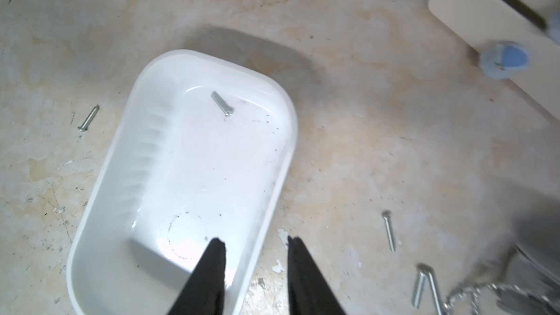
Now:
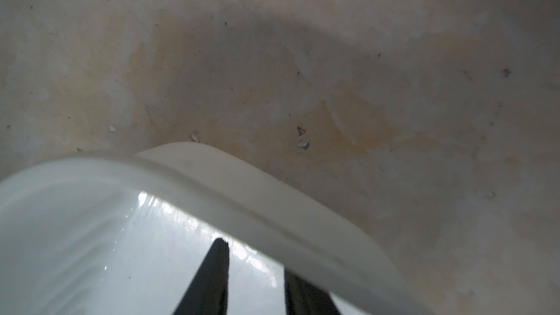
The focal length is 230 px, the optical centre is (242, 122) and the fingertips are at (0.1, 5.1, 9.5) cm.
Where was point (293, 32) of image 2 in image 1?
[235, 35]
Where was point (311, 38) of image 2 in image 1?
[242, 36]
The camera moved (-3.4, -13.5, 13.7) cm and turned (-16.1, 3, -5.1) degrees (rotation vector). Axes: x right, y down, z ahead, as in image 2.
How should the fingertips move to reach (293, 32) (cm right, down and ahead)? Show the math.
In image 1: (235, 35)
Lens distortion: small, but non-square pixels can throw off triangulation
Depth ≈ 10.5 cm
Right of the camera ≈ 2.3 cm
Down from the camera ≈ -3.8 cm
Offset = (right, down, depth) - fingertips = (2.3, -3.8, 10.5) - (0.1, 5.1, 9.5) = (2.2, -8.9, 1.0) cm
Between the fingers? no
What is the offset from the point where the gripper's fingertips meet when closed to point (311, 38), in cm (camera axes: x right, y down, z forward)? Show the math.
In image 1: (242, 36)
Lens distortion: small, but non-square pixels can throw off triangulation
Depth ≈ 10.5 cm
Right of the camera ≈ 3.1 cm
Down from the camera ≈ -3.6 cm
Offset = (right, down, depth) - fingertips = (3.1, -3.6, 10.5) - (0.1, 5.1, 9.5) = (3.0, -8.7, 1.0) cm
Between the fingers? no
